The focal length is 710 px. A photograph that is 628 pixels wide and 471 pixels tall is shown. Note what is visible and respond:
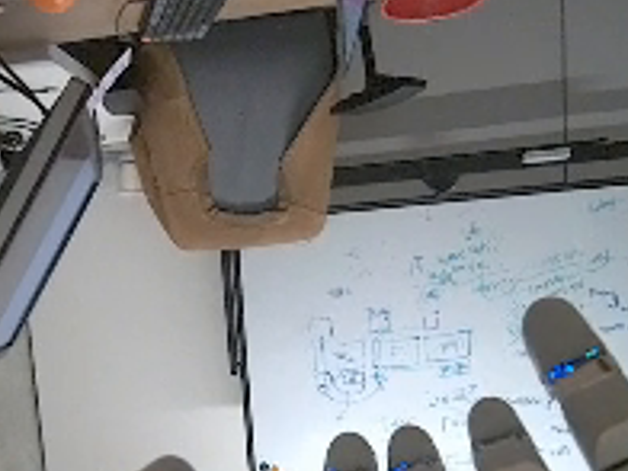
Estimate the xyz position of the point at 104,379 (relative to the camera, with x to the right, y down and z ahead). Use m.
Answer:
(-0.707, 0.446, 2.278)

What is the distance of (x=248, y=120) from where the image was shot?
1.858 metres

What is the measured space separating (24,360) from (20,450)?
0.278m

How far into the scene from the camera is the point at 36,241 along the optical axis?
96.0 centimetres

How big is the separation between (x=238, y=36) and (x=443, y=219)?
706 millimetres

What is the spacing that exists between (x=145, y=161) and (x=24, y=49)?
53.2 centimetres

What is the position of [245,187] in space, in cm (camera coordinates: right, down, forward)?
(-19.0, -10.1, 191.0)

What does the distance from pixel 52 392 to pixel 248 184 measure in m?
1.013

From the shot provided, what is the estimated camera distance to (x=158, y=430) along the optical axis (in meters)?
2.257

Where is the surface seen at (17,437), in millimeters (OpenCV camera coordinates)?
(-974, 604, 2170)

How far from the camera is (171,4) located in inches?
46.23

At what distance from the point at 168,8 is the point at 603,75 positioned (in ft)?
4.519

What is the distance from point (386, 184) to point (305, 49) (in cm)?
41.8

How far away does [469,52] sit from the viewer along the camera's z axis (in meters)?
2.158

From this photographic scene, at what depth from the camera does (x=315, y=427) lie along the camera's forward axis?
2.051 m

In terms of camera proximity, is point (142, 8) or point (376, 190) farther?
point (376, 190)

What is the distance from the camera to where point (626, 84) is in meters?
2.116

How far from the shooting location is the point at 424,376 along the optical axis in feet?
6.642

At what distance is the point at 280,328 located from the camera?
6.794ft
